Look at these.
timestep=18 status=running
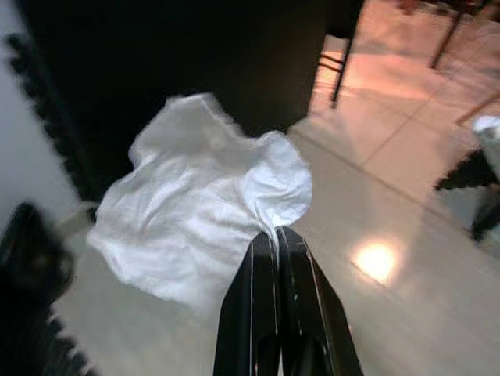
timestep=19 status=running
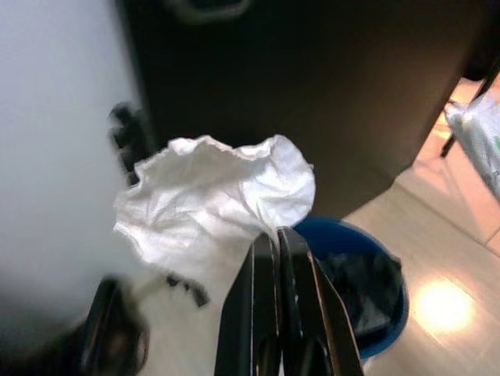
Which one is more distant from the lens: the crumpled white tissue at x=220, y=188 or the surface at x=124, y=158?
the surface at x=124, y=158
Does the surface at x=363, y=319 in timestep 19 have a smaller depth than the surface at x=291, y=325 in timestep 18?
no
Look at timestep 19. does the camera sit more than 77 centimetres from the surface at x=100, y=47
no
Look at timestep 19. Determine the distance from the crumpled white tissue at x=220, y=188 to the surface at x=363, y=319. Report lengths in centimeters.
about 59.4 centimetres
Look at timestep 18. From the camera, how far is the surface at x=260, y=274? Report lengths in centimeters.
about 8.0 centimetres
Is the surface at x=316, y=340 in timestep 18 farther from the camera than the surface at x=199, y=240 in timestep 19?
no
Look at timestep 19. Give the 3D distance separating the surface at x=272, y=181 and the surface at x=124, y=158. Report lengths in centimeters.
about 43.0 centimetres
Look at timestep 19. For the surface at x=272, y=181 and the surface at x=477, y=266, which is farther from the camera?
the surface at x=477, y=266
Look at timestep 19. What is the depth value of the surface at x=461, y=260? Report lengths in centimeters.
about 96.2 centimetres
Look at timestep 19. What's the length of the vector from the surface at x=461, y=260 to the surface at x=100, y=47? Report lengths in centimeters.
about 107.4 centimetres
